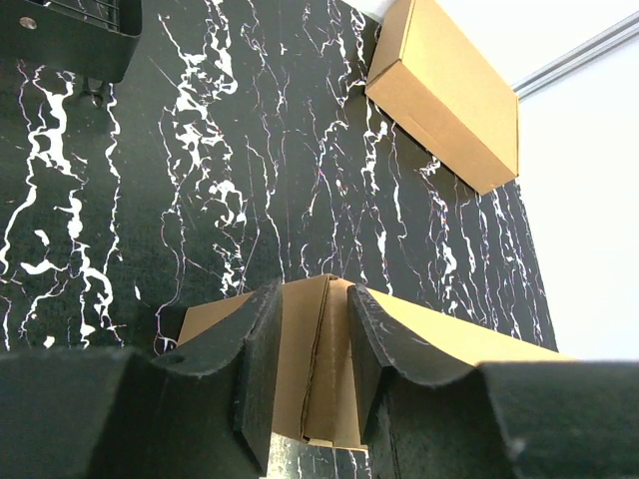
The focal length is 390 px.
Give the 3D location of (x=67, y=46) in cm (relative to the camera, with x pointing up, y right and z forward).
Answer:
(12.7, -16.3, 24.8)

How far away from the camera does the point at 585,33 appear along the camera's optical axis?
2.208 feet

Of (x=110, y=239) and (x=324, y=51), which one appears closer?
(x=110, y=239)

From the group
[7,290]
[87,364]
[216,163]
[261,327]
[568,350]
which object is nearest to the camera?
[87,364]

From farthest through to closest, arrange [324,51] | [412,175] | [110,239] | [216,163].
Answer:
1. [412,175]
2. [324,51]
3. [216,163]
4. [110,239]

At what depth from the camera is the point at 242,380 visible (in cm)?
7.8

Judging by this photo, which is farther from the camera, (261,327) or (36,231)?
(36,231)

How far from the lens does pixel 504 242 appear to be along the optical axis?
62.0 centimetres

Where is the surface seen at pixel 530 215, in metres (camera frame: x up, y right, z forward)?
(0.052, 0.384, 0.708)

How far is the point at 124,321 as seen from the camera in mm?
268

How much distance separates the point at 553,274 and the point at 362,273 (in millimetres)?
451

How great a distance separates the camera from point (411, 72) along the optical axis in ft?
1.53

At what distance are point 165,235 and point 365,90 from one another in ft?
1.07

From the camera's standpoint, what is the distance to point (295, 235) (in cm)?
37.5

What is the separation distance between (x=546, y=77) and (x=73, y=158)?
0.81 metres

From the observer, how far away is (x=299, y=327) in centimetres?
16.4

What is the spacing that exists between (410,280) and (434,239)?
0.08m

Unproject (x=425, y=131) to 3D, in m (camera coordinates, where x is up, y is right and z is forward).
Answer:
(0.152, 0.142, 0.527)

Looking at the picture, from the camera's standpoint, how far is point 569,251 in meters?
0.69

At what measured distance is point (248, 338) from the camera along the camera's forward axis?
0.293 ft

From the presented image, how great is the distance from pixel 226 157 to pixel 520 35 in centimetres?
60.3

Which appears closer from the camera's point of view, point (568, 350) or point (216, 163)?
point (216, 163)

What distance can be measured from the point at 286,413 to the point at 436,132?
466 mm
